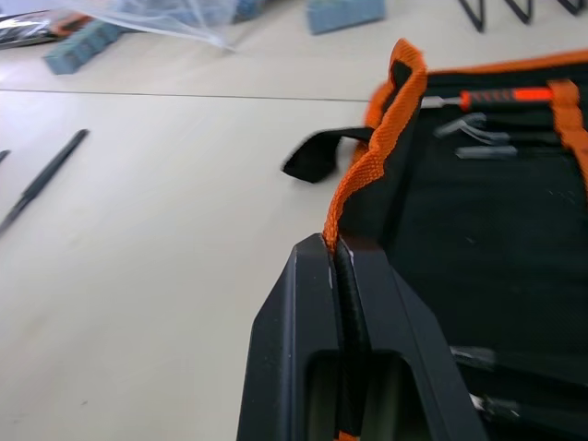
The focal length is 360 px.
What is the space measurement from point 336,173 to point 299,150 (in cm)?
2.1

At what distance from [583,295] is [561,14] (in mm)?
180

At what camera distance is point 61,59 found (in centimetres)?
37.9

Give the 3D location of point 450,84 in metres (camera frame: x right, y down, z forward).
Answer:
(0.087, -0.076, 0.198)

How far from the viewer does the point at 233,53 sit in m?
0.306

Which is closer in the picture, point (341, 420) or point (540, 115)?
point (341, 420)

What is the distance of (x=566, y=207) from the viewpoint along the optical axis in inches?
5.86

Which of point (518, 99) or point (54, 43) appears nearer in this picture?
point (518, 99)

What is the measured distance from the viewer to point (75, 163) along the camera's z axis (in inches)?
10.12

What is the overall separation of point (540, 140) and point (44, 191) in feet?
0.984

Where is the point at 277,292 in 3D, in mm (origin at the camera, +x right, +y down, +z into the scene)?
(-3, 14, 71)

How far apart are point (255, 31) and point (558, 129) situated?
25.8 cm

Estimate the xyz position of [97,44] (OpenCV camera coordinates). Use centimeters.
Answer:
(-22.9, -20.5, 41.3)

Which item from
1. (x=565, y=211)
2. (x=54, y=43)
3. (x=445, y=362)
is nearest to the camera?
(x=445, y=362)

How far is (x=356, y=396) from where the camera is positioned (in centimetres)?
6.2

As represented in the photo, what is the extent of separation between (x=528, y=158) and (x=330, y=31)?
0.610 feet

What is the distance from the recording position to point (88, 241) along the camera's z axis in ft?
0.652

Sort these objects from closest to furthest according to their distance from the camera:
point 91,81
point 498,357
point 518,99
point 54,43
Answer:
1. point 498,357
2. point 518,99
3. point 91,81
4. point 54,43

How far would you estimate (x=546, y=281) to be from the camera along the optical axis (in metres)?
0.132

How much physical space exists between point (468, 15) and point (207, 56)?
0.210 m

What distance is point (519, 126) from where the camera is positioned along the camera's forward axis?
0.586 feet

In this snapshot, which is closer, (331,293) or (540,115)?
(331,293)

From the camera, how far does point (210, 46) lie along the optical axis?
0.331 m
